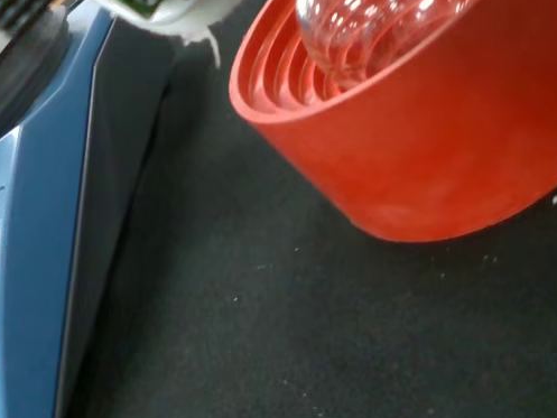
How far is the spot at pixel [188, 54] from me, looking through this camera? I need it in millimetres. Format: JSON
Answer: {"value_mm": 393}
What depth does the camera see the spot at pixel [473, 175] at? I need it in millimetres. Format: JSON
Answer: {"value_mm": 152}
Camera distance of the spot at pixel [497, 68]? I need it in millimetres. Format: JSON
Answer: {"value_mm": 138}
I'm wondering how far the spot at pixel [497, 68] is from the spot at pixel [542, 334]. I need it in millimetres. Format: JSON
Answer: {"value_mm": 54}
